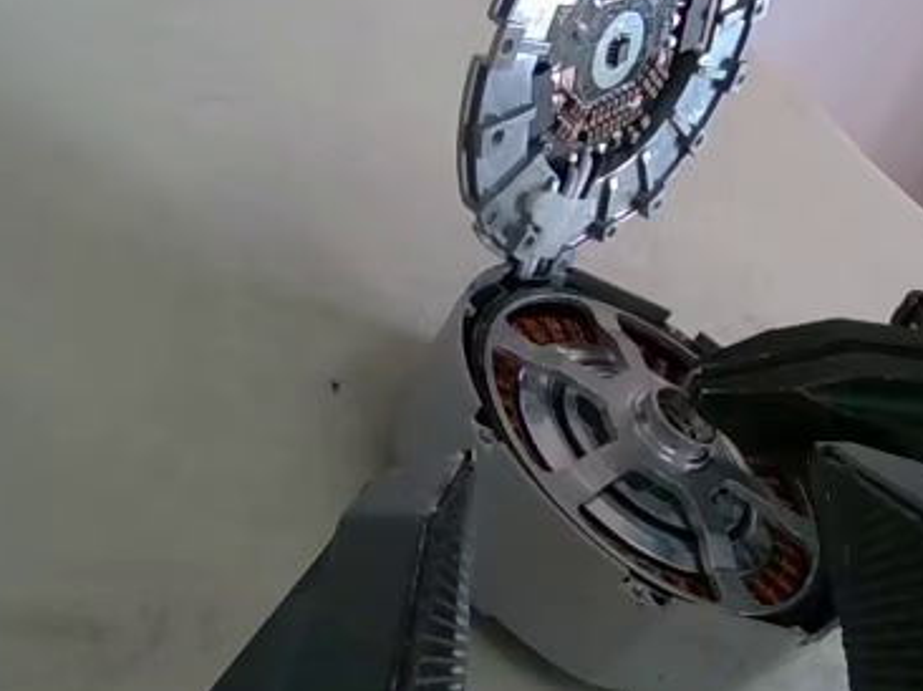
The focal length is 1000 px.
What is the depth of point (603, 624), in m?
0.162
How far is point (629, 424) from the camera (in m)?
0.190
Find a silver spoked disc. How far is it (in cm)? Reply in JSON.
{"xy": [601, 422], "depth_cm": 18.9}
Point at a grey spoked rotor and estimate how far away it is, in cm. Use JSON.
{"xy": [629, 3], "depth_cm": 18.6}
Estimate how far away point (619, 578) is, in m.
0.157
